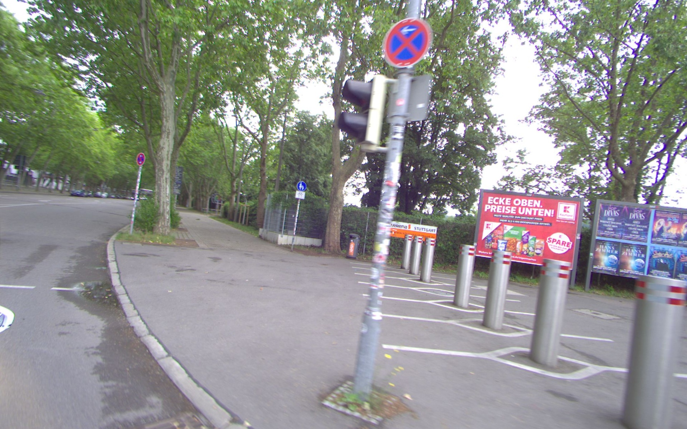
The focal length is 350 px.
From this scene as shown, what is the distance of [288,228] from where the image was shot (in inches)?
909

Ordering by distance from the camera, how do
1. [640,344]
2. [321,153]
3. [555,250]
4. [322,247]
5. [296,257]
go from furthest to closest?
[321,153] → [322,247] → [555,250] → [296,257] → [640,344]

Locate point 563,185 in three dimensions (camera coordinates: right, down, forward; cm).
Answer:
(2007, -345, 3249)

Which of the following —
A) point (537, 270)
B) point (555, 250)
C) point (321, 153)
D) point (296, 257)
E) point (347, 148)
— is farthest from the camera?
point (321, 153)

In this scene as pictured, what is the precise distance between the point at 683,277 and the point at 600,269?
2707 millimetres

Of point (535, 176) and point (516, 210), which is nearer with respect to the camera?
point (516, 210)

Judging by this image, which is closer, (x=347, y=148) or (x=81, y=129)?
(x=347, y=148)

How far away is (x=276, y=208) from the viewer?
1925 centimetres

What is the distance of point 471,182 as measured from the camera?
27313 millimetres

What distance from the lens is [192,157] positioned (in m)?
60.6

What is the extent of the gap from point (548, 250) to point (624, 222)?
9.28ft

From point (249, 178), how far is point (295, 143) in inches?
788

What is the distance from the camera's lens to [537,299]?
9.75 meters

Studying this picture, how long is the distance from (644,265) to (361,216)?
37.1 ft

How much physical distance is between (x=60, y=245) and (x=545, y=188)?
3645 cm

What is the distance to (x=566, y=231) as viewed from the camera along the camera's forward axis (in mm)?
13860

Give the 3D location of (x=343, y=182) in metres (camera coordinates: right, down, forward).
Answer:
(-0.06, -1.84, 16.32)

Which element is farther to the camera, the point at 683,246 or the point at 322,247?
the point at 322,247

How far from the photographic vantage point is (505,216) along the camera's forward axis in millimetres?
14493

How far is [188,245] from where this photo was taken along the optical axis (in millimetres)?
12700

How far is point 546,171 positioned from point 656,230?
20317 millimetres

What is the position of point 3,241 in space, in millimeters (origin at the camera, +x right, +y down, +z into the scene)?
(-8540, 422, 8817)

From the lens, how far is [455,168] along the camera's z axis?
25.2 metres
